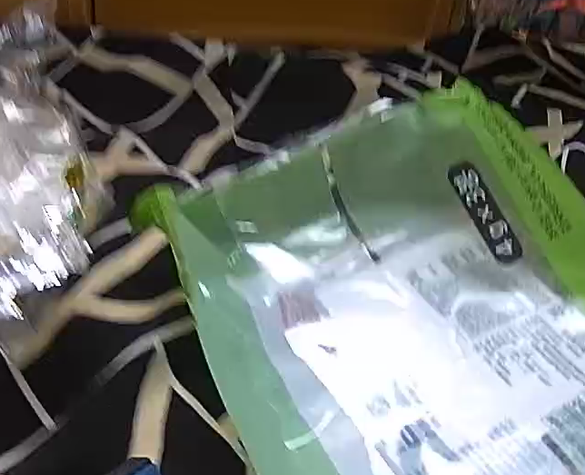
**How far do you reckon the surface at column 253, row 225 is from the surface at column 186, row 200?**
2.9 cm

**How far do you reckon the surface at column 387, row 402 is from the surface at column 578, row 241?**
10.9 cm

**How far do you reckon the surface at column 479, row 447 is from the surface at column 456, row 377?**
2.9 cm

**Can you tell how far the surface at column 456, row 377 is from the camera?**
22.7 cm

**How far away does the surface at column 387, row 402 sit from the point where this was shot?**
22.0 cm

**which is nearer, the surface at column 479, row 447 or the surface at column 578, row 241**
The surface at column 479, row 447

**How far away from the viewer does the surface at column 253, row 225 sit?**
26.2 cm

